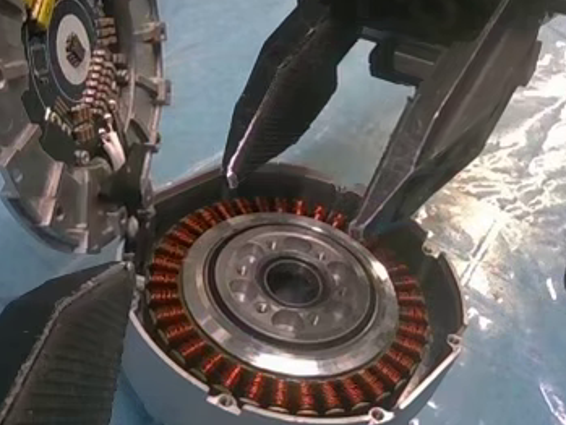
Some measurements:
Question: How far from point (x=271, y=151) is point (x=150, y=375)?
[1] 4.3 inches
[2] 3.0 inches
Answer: 2

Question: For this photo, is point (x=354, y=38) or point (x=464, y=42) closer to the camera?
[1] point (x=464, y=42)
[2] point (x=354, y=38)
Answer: 1

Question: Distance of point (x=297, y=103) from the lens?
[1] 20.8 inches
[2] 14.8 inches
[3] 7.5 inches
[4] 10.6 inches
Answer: 3

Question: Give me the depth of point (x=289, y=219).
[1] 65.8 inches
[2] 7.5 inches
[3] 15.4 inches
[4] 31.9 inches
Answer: 2

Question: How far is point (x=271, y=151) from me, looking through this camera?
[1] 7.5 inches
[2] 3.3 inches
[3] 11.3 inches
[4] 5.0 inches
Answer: 1

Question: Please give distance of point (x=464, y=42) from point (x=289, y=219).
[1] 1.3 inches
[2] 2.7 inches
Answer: 2

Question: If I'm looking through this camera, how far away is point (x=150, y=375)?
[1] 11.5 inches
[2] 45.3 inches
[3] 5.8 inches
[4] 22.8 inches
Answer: 3

